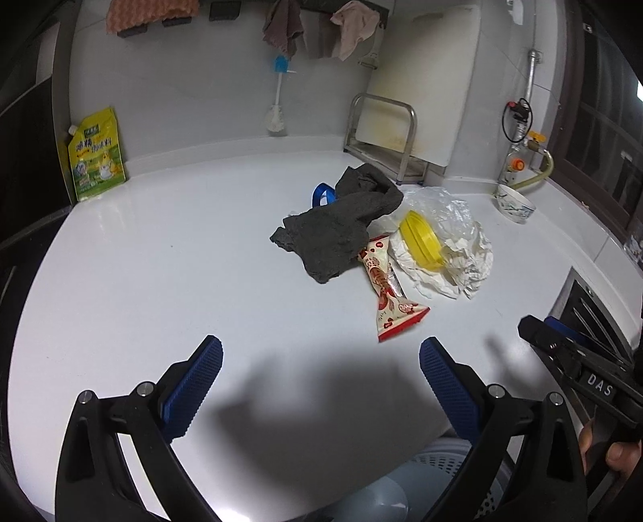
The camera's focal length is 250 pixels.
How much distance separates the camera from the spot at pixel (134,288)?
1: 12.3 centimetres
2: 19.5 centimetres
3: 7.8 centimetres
2
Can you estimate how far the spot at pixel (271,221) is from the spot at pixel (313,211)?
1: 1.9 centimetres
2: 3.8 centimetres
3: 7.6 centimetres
3
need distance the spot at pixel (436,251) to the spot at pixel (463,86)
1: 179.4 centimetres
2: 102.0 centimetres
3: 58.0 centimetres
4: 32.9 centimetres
4
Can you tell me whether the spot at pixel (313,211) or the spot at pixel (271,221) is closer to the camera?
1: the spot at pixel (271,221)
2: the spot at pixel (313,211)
2
